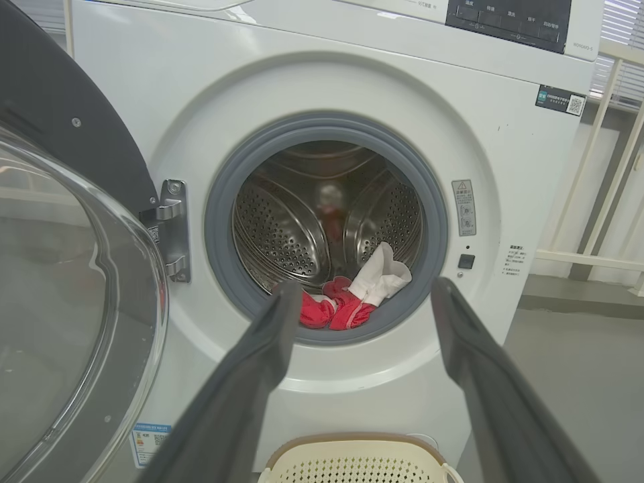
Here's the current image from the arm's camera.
<question>Tell me how far into the scene the point at (387,366) sits, measured from the camera.</question>
<answer>52.1 cm.</answer>
<question>How much distance separates the camera from the point at (602,264)?</question>
<answer>137.8 cm.</answer>
<question>How far is the point at (302,220) from me, looking through this camera?</question>
<answer>83.0 cm.</answer>
<question>Compute the depth of the point at (78,416) in camera coordinates.</question>
<answer>32.1 cm.</answer>
<question>i need the depth for the point at (545,378)</question>
<answer>90.8 cm.</answer>
<question>is the point at (308,261) more distant from the lens than the point at (189,45)</question>
<answer>Yep.</answer>
